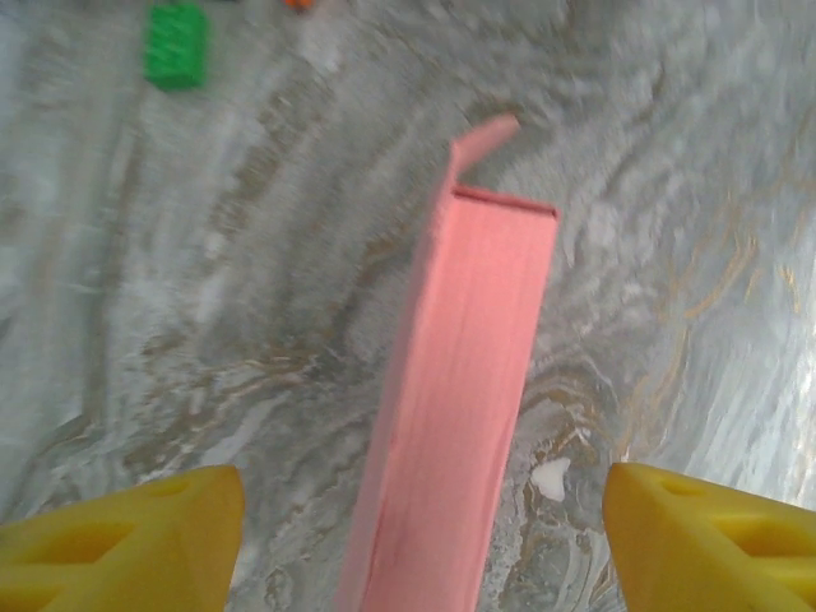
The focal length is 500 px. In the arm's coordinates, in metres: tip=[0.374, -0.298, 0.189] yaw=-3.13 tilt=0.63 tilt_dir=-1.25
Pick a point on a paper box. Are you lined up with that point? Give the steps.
Paper box: pixel (466, 384)
Where the gripper would land if lowered straight down: (469, 447)
Error right in the picture ≈ -0.001 m
Error up in the picture ≈ 0.020 m
Picture right, in the arm's axes = (cos(yaw), sin(yaw)) = (cos(-3.13), sin(-3.13)) = (-1.000, -0.012)
Picture up, in the arm's axes = (-sin(yaw), cos(yaw)) = (0.012, -1.000)
Move = error right × picture right + error up × picture up = -0.001 × (-1.000, -0.012) + 0.020 × (0.012, -1.000) = (0.001, -0.020) m
Target = tip + move = (0.374, -0.298) + (0.001, -0.020) = (0.375, -0.318) m
Distance to move = √(0.001² + (-0.020)²) = 0.02002 m
Lined up (within 0.02 m)? 0.02002 ≥ 0.02, so no
